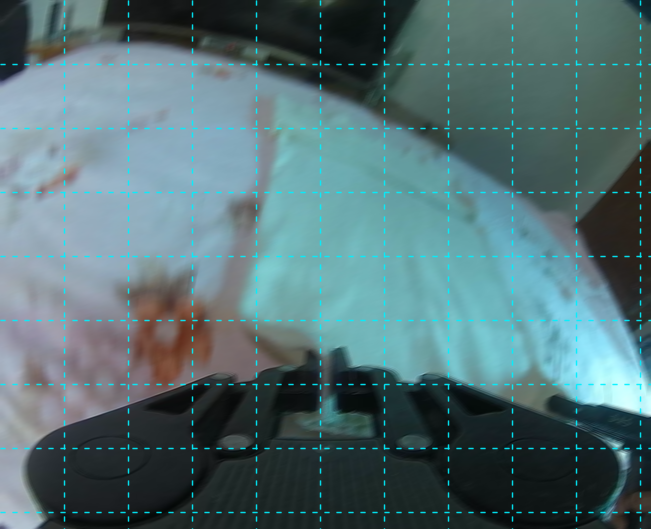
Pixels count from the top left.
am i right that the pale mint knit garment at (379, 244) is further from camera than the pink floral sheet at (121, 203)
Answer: yes
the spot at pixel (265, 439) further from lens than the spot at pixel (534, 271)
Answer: no
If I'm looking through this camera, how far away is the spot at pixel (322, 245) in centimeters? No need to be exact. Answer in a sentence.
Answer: Along the camera's viewing axis, the spot at pixel (322, 245) is 28 centimetres out.
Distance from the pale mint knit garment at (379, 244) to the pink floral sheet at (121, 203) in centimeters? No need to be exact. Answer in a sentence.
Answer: A string stretched from the pink floral sheet at (121, 203) to the pale mint knit garment at (379, 244) would measure 26 centimetres.
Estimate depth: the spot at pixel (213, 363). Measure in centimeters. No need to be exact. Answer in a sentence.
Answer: Seen from the camera, the spot at pixel (213, 363) lies at a depth of 17 centimetres.
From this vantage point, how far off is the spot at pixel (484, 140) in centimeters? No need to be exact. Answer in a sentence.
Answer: Seen from the camera, the spot at pixel (484, 140) lies at a depth of 132 centimetres.
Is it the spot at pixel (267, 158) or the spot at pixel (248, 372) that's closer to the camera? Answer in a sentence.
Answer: Between the spot at pixel (267, 158) and the spot at pixel (248, 372), the one that comes first in depth is the spot at pixel (248, 372).
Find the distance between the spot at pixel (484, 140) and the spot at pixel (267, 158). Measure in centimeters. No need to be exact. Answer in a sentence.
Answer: Measured in 3D, the distance from the spot at pixel (484, 140) to the spot at pixel (267, 158) is 147 centimetres.
